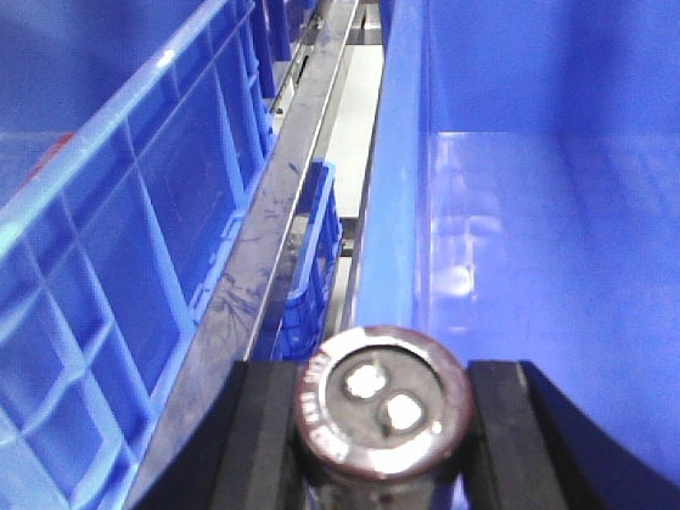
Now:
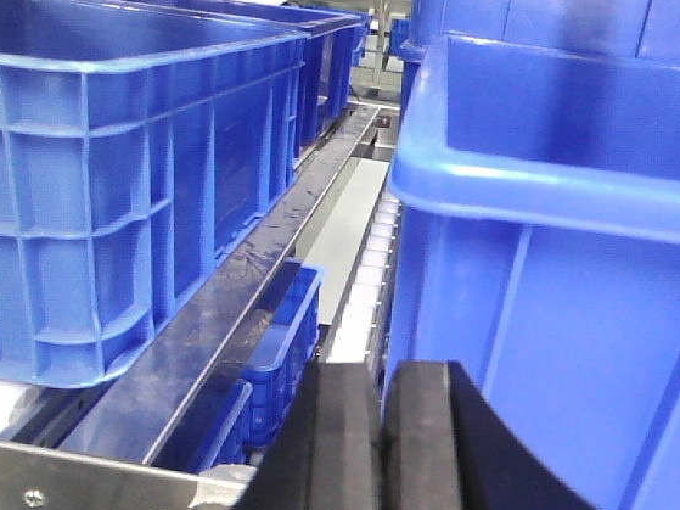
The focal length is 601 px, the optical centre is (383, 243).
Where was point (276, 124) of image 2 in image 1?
[233, 101]
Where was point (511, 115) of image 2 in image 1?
[514, 30]
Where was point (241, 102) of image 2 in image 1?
[180, 125]
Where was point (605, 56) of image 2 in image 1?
out of view
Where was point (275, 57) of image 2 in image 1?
[213, 34]
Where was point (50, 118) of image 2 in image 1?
out of view
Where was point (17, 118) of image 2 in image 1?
out of view
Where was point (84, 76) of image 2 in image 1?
out of view
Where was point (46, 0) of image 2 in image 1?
out of view
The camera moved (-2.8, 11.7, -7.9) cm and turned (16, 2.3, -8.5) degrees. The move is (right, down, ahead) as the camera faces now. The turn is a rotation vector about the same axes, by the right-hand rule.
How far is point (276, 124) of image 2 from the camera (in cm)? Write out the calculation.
Same point in image 1: (233, 101)
Lens distortion: small
Without the rotation = (233, 101) rotated by (-16, -2.3, 8.5) degrees = (222, 248)
Shift in y = 248 - 124 = 124 px
Pixels from centre = 248 - 243 = 5 px
Depth = (focal length · move down - pixels from centre · move ahead) / shift = (601 · 11.7 - 5 · (-7.9)) / 124 = (7031.7 - (-39.5)) / 124 = 7071.2 / 124 = 57.0 cm
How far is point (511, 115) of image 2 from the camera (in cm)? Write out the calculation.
Same point in image 1: (514, 30)
Lens distortion: small
Without the rotation = (514, 30) rotated by (-16, -2.3, 8.5) degrees = (499, 225)
Shift in y = 225 - 115 = 110 px
Pixels from centre = 225 - 243 = -18 px
Depth = (focal length · move down - pixels from centre · move ahead) / shift = (601 · 11.7 - (-18) · (-7.9)) / 110 = (7031.7 - 142.2) / 110 = 6889.5 / 110 = 62.6 cm
